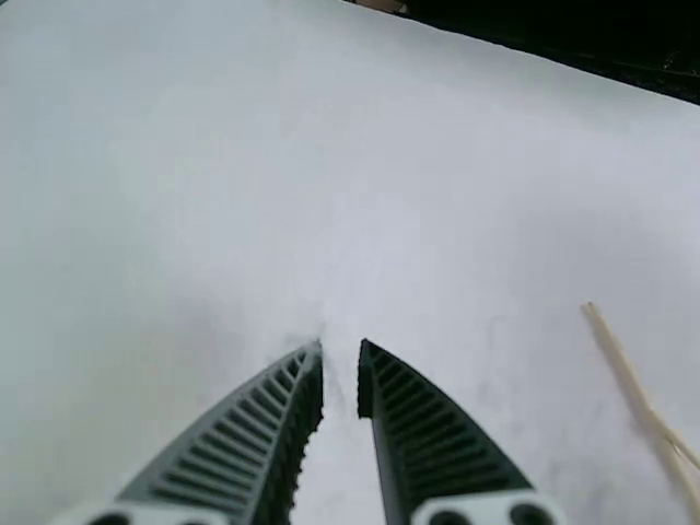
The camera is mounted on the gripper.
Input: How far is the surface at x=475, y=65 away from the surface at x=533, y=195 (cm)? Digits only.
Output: 12
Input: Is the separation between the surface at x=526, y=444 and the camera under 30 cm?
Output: yes
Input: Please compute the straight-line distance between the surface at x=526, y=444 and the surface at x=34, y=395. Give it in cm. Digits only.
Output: 22
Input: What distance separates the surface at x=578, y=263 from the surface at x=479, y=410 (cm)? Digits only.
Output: 10
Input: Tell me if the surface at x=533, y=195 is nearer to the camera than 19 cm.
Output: no
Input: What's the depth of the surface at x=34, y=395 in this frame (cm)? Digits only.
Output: 22
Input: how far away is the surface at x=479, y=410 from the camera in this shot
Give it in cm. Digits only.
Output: 23
